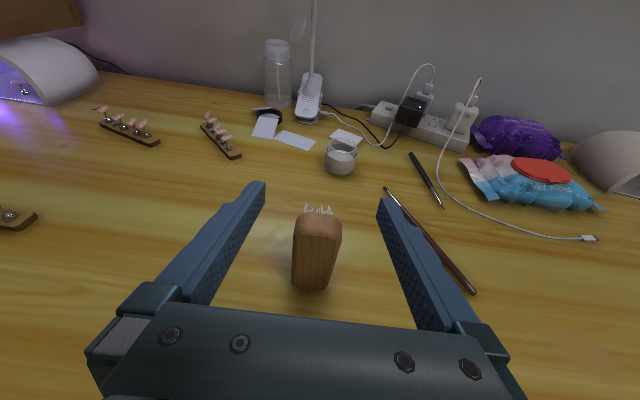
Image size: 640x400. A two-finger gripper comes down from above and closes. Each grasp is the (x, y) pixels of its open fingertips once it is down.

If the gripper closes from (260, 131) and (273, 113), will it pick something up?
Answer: No

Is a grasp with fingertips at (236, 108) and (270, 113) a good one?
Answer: No

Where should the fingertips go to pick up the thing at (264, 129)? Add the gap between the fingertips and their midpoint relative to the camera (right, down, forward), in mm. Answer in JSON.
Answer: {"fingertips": [[248, 118], [285, 125]], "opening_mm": 71, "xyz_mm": [-99, -147, 440]}

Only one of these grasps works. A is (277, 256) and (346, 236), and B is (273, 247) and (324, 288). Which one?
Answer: A

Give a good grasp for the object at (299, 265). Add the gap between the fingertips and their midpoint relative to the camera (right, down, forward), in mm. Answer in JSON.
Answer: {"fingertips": [[283, 224], [354, 272]], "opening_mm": 70, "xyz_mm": [-3, 37, 187]}

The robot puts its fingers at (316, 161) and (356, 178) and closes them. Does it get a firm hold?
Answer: Yes

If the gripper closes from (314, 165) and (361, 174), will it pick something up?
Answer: Yes

